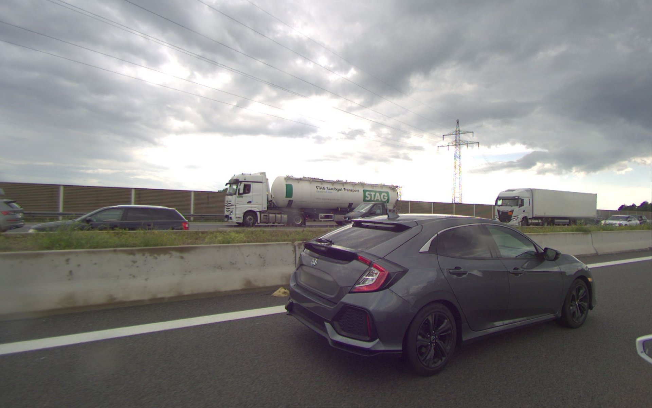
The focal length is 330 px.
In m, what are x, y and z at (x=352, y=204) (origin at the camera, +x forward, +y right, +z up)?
(29.36, 2.16, 0.12)

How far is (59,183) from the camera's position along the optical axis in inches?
1065

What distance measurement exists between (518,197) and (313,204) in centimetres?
2312

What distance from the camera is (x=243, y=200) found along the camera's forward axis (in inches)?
954

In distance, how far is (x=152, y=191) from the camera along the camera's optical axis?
101 feet

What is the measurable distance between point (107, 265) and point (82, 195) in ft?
94.0

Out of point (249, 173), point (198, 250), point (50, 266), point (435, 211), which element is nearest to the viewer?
point (198, 250)

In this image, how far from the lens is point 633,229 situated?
576 inches

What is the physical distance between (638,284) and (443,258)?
6.58m

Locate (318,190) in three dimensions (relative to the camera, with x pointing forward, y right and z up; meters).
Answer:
(27.17, -0.85, 1.25)

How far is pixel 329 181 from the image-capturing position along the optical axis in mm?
28110

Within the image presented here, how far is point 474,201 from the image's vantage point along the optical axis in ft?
188

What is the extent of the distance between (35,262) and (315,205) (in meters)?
23.5

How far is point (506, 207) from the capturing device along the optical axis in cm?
3471

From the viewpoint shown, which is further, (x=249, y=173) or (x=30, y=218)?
(x=249, y=173)

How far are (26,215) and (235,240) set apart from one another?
17.9 m

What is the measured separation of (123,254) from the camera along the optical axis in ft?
16.5

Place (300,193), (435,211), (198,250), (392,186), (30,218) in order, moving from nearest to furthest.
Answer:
(198,250) → (30,218) → (300,193) → (392,186) → (435,211)

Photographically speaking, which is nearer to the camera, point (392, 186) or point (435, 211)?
point (392, 186)

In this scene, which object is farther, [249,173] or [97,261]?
[249,173]

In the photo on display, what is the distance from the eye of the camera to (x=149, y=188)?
30.6 metres

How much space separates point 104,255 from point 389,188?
2787 centimetres

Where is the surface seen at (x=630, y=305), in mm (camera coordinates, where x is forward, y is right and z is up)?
(5461, 4933, -1546)
